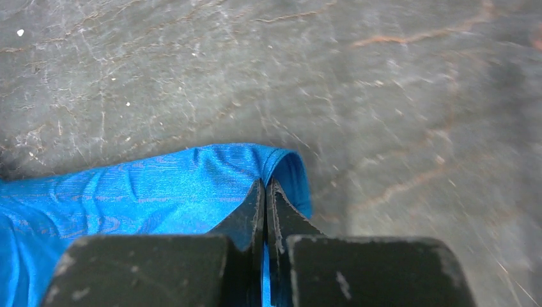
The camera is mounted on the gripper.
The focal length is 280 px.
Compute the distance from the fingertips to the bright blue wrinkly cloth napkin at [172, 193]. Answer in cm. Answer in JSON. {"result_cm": 7.2}
